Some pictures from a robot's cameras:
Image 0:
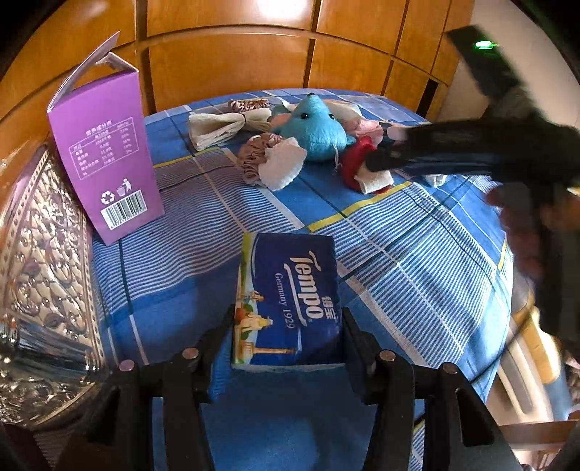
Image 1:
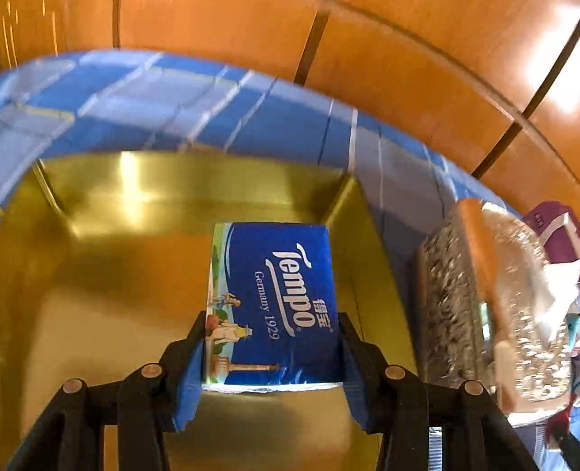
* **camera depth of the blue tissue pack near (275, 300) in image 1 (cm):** 10.4
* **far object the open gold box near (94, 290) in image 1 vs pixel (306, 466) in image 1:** open gold box near (94, 290) in image 1
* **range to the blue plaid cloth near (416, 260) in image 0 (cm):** 15.9
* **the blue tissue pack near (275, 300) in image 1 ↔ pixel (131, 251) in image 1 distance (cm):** 13.7
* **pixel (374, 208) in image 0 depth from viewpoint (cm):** 19.1
